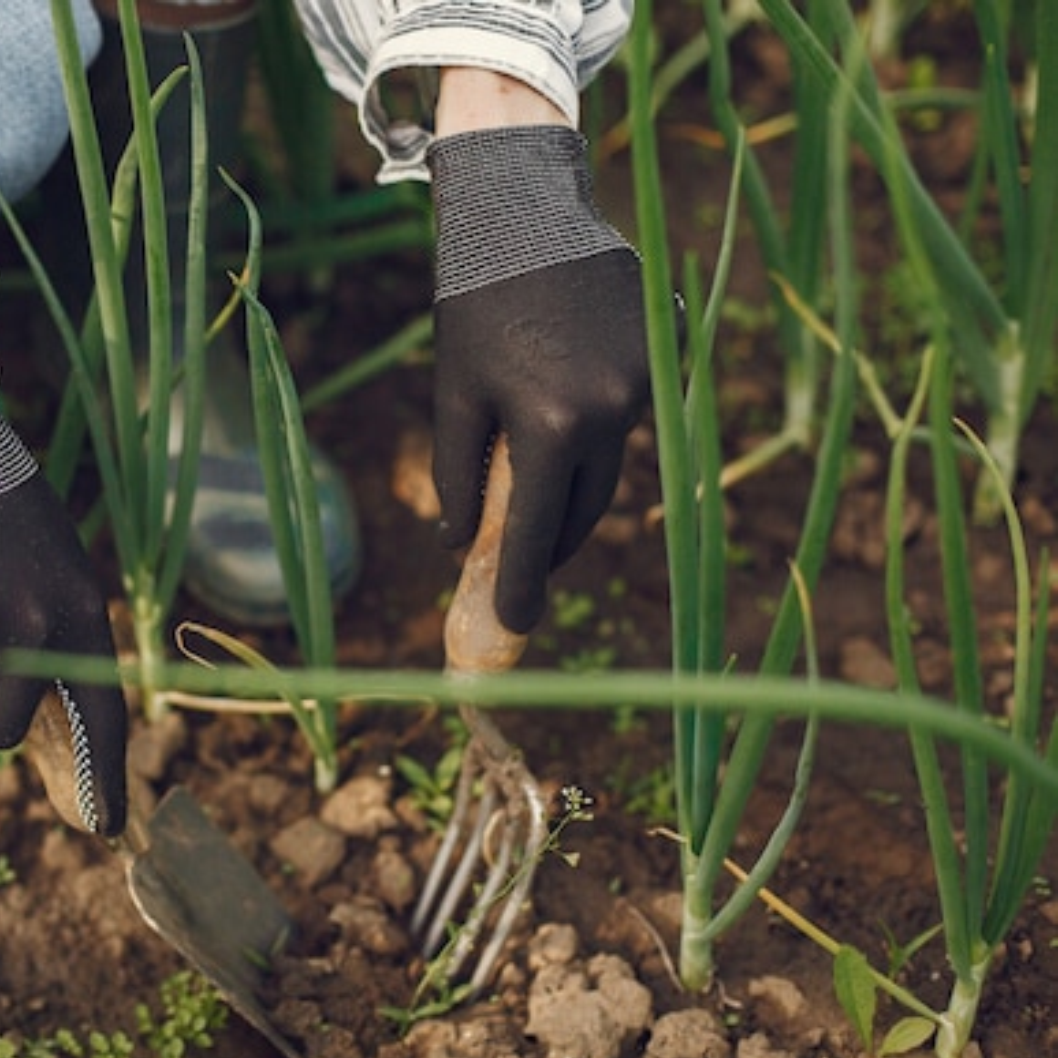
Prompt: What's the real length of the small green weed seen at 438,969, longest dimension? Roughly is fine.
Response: 11 centimetres

